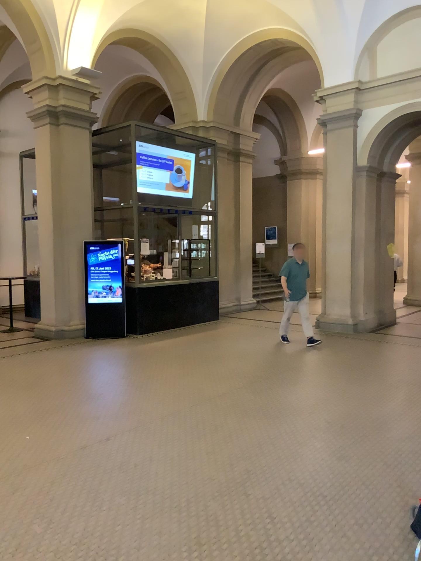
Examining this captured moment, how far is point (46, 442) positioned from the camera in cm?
391

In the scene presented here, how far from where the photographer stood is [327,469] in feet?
11.2

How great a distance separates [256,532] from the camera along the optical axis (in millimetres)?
2678

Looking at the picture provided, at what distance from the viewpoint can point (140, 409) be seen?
465 cm

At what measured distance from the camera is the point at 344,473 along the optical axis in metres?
3.35

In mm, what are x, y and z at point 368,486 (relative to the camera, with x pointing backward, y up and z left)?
(-3164, -1440, -1077)

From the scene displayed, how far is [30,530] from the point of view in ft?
8.90

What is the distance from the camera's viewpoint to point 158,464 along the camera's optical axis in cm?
349

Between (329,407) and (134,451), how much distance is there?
2.05m

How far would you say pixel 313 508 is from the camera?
9.55 ft

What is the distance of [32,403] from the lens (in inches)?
191

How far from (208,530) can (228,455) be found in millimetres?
952

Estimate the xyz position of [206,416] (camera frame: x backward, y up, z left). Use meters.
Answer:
(-4.47, -1.36, 0.03)

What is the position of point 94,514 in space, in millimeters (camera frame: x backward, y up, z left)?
(-2850, -1471, 705)
